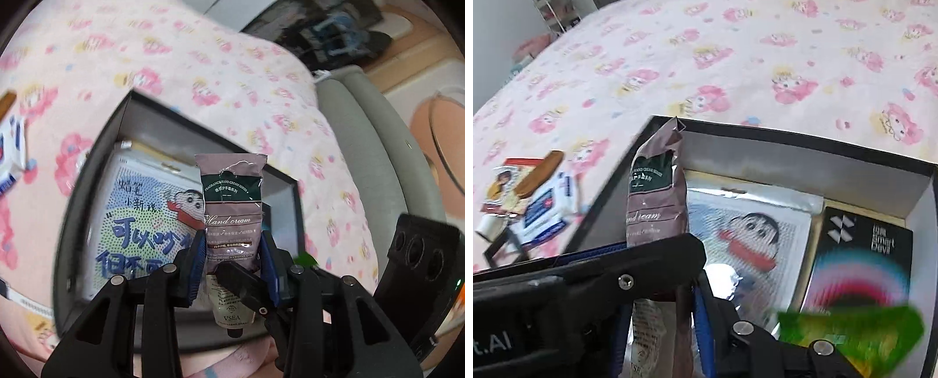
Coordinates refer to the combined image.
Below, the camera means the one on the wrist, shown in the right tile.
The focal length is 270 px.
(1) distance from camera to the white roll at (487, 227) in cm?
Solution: ~34.6 cm
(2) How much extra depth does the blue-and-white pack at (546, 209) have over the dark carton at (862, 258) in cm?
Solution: ~15.0 cm
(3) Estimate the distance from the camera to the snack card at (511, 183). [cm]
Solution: ~40.0 cm
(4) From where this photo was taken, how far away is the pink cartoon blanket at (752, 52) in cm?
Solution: ~49.5 cm
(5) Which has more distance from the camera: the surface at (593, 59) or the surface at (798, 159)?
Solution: the surface at (593, 59)
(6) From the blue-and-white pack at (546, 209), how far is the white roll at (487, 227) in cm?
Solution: ~13.3 cm
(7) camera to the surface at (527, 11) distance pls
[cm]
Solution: ~165.0 cm
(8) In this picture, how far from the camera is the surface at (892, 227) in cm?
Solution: ~21.7 cm
